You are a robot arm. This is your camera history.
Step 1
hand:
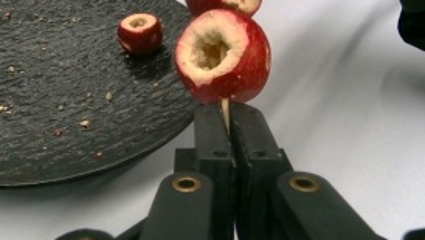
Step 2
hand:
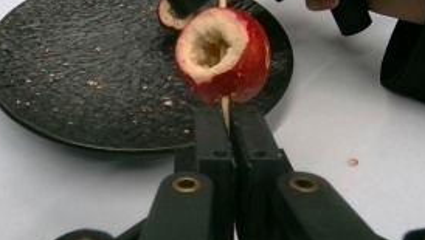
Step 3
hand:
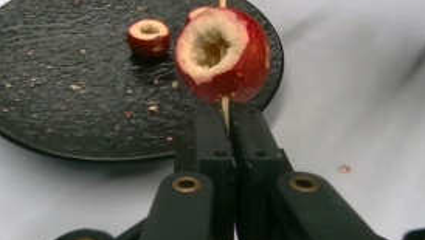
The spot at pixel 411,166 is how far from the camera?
20.6 centimetres

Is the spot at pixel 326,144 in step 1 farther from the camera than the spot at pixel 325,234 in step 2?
yes

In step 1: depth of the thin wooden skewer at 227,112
10.1 centimetres

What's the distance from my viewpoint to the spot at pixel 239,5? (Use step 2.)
28.5 centimetres

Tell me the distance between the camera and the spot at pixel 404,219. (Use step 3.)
18.1 centimetres

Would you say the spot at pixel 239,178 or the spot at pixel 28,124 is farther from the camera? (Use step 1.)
the spot at pixel 28,124

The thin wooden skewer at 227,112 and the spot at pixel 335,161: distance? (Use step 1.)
12.6 centimetres

